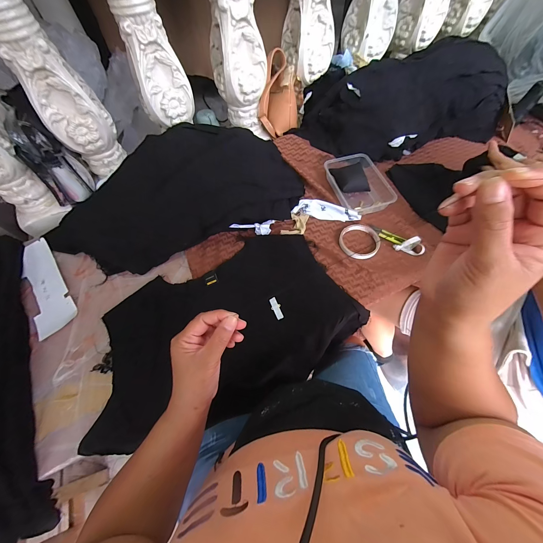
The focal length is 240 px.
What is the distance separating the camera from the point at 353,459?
216mm

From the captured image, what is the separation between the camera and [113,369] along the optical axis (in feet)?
1.39

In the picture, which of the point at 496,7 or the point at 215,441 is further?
the point at 496,7

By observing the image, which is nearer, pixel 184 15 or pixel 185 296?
pixel 185 296

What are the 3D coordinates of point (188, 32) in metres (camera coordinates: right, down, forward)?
(-0.306, -0.874, 0.873)

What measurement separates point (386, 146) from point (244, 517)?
748mm

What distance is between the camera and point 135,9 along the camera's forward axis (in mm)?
431

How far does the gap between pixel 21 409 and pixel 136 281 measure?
10.36 inches

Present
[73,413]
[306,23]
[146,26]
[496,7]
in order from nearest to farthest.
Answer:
[73,413], [146,26], [306,23], [496,7]

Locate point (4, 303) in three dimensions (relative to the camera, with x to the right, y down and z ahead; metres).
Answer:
(-0.517, 0.061, 0.461)

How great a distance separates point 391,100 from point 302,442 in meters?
0.76

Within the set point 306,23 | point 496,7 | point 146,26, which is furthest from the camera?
point 496,7

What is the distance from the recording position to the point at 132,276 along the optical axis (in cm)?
51.0

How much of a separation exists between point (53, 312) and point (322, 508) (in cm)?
56.5

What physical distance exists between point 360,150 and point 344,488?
685mm

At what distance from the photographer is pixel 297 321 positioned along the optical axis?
0.45 metres

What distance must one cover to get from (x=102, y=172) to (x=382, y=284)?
0.71 meters

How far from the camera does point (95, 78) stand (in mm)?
706

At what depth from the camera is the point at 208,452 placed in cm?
45.2

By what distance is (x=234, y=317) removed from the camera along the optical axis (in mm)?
265

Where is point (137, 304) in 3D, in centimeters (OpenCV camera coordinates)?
(-26.6, 6.5, 47.2)

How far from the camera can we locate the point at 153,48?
1.566 feet

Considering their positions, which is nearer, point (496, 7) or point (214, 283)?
point (214, 283)
